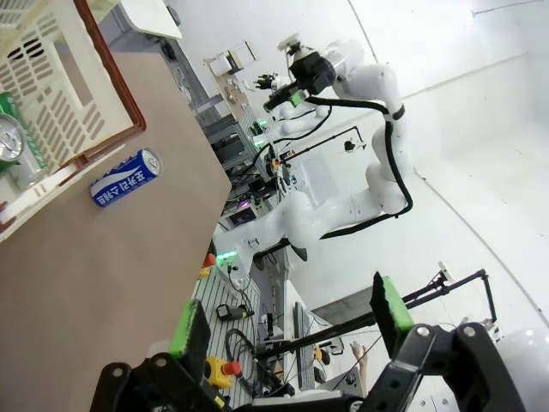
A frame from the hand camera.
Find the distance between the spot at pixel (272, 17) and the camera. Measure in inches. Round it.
145 in.

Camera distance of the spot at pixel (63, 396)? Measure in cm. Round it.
27 cm.

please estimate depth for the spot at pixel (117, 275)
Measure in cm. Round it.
47 cm.

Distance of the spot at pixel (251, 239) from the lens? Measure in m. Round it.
1.09 m.

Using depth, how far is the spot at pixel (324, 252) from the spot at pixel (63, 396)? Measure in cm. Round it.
417 cm.

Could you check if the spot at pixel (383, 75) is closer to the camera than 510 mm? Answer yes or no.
No.

